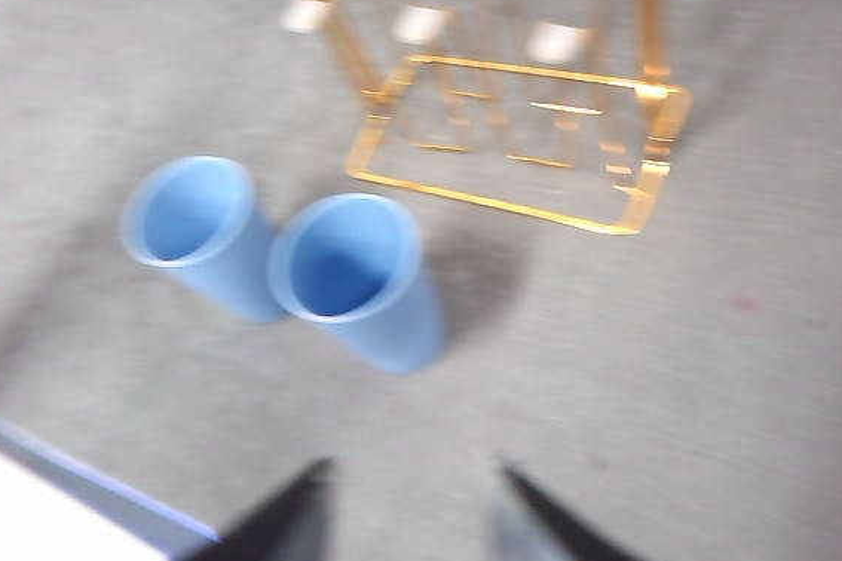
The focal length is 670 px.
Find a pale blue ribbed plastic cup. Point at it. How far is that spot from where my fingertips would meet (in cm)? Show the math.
Where the fingertips would meet: at (419, 472), depth ~ 13.4 cm
Pale blue ribbed plastic cup: at (195, 226), depth ~ 47.3 cm
Forward = object depth - fingertip depth = 47.3 - 13.4 = 33.9 cm
Right of the fingertips ~ -15.8 cm
Down from the fingertips ~ -10.9 cm
Total distance = sqrt(forward**2 + right**2 + down**2) = sqrt(33.9**2 + (-15.8)**2 + (-10.9)**2) = 39.0 cm
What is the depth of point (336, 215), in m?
0.400
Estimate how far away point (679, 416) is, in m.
0.386
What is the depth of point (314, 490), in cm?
11.0
